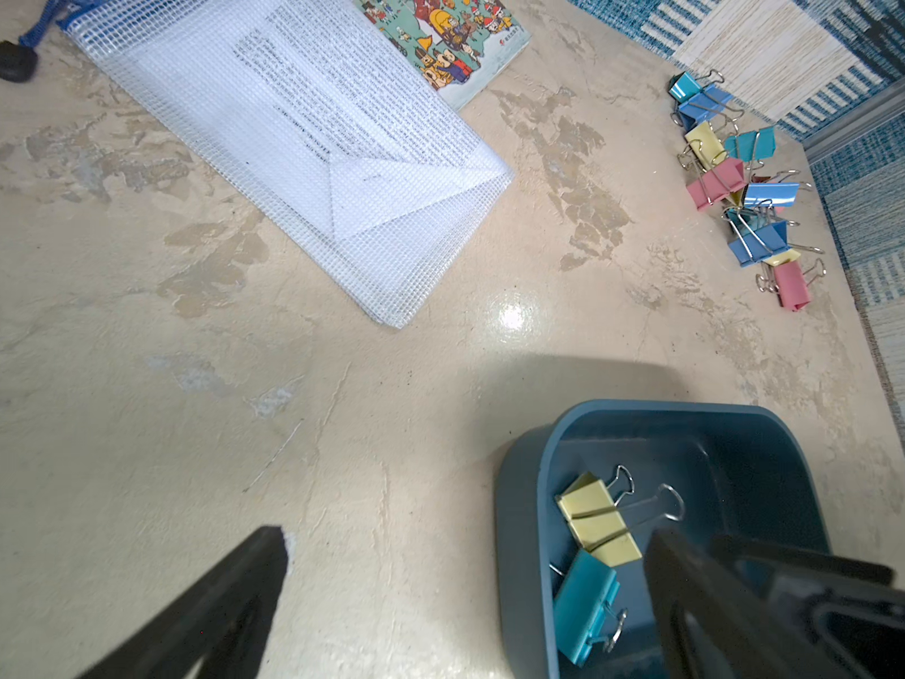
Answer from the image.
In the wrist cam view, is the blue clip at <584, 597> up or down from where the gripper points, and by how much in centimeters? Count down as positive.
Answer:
+14.5
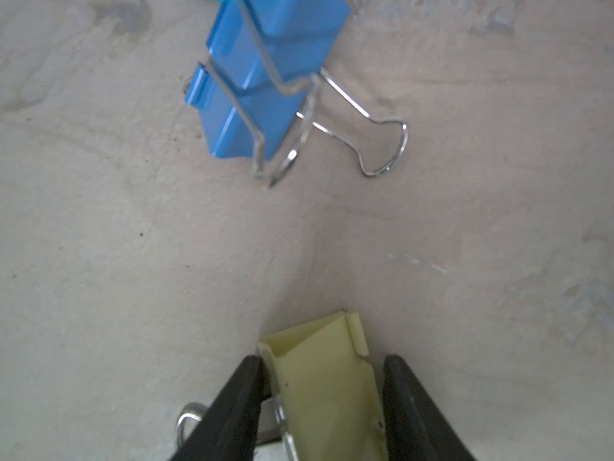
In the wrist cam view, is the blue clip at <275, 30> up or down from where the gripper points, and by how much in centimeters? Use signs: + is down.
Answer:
-9.3
